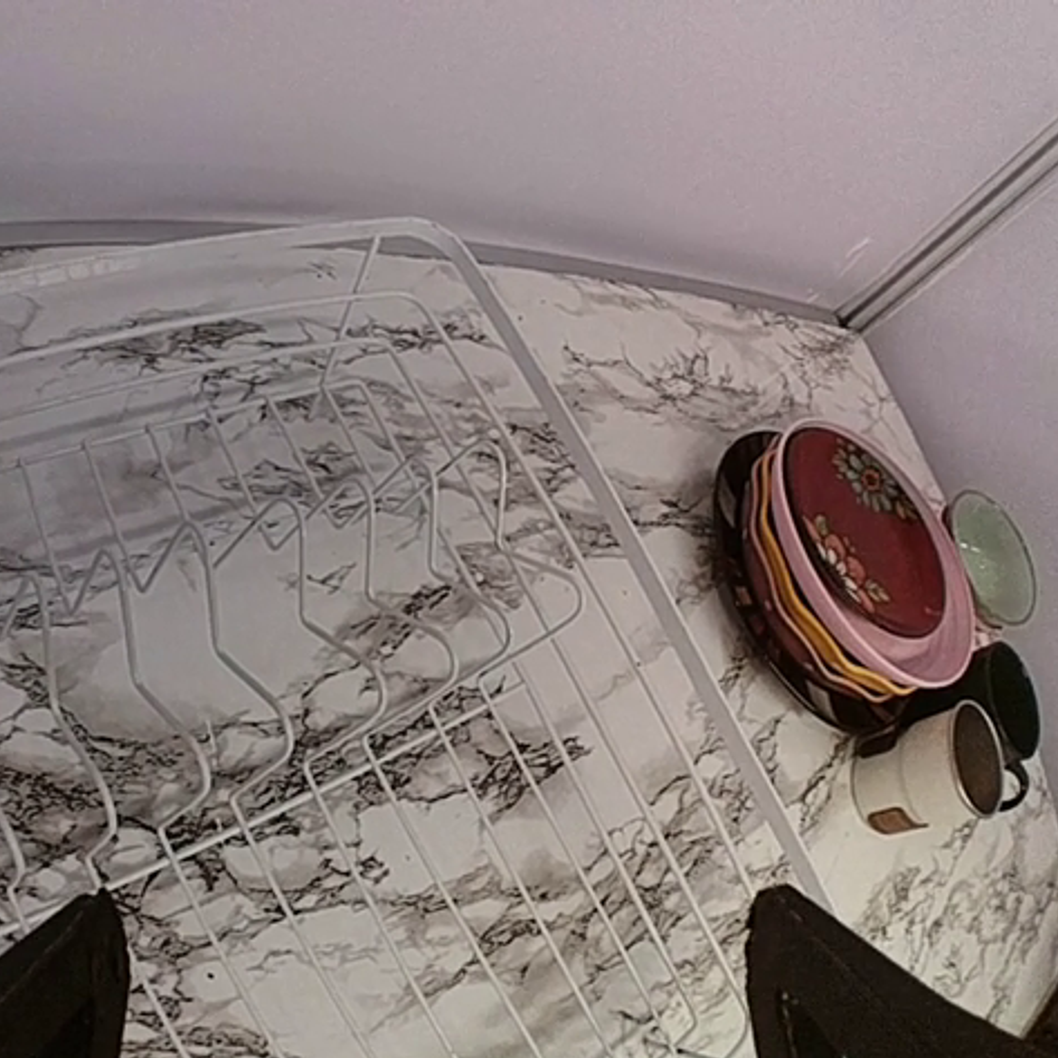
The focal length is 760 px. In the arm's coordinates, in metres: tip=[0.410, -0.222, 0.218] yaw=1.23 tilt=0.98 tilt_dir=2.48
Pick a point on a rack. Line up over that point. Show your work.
Rack: pixel (197, 605)
Going straight down, the gripper lands at: (218, 924)
Offset right in the image ≈ -0.017 m
Offset up in the image ≈ 0.133 m
Image right, in the arm's axes = (cos(yaw), sin(yaw)) = (cos(1.23), sin(1.23)) = (0.334, 0.942)
Image up, in the arm's axes = (-sin(yaw), cos(yaw)) = (-0.942, 0.334)
Move = offset right × image right + offset up × image up = -0.017 × (0.334, 0.942) + 0.133 × (-0.942, 0.334) = (-0.131, 0.028) m
Target = tip + move = (0.410, -0.222) + (-0.131, 0.028) = (0.279, -0.194) m
Length of the move = √((-0.131)² + 0.028²) = 0.134 m
Already lined up (within 0.02 m)? 0.134 ≥ 0.02, so no
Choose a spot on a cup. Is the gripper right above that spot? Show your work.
Cup: pixel (933, 777)
Going straight down, the gripper lands at: (218, 924)
Offset right in the image ≈ 0.391 m
Offset up in the image ≈ 0.053 m
Image right, in the arm's axes = (cos(yaw), sin(yaw)) = (cos(1.23), sin(1.23)) = (0.334, 0.942)
Image up, in the arm's axes = (-sin(yaw), cos(yaw)) = (-0.942, 0.334)
Move = offset right × image right + offset up × image up = 0.391 × (0.334, 0.942) + 0.053 × (-0.942, 0.334) = (0.081, 0.386) m
Target = tip + move = (0.410, -0.222) + (0.081, 0.386) = (0.491, 0.164) m
Length of the move = √(0.081² + 0.386²) = 0.394 m
Lined up (within 0.02 m)? 0.394 ≥ 0.02, so no
